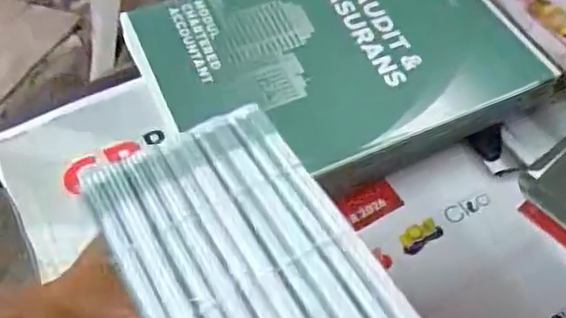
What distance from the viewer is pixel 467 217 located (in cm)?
50.1

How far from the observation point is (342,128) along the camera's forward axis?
502 mm

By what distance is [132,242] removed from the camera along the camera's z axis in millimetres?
256

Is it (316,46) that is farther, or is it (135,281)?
(316,46)

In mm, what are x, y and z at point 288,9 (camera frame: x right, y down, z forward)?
(6, -132, 559)

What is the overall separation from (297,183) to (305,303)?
53mm

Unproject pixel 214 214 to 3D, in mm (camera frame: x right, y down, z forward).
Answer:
(-27, 22, 262)

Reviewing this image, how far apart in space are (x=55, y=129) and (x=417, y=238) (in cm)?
31.8

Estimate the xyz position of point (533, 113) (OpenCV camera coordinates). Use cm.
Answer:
(22.8, -4.1, 55.5)

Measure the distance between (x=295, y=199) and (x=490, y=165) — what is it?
316 millimetres

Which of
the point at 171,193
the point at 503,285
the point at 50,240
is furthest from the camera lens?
the point at 50,240

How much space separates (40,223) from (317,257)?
1.136 ft

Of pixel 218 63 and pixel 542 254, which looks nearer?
pixel 542 254

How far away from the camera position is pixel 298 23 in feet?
1.82

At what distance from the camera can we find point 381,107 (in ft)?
1.68

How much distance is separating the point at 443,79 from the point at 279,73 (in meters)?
0.14

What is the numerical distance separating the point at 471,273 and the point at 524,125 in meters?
0.16

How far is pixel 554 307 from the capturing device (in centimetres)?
45.2

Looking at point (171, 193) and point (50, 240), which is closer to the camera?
point (171, 193)

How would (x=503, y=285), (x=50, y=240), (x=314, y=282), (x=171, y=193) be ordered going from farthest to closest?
(x=50, y=240) → (x=503, y=285) → (x=171, y=193) → (x=314, y=282)

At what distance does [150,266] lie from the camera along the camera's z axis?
25.1 centimetres

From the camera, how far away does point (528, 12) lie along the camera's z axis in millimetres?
625

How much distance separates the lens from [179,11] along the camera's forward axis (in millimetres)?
561
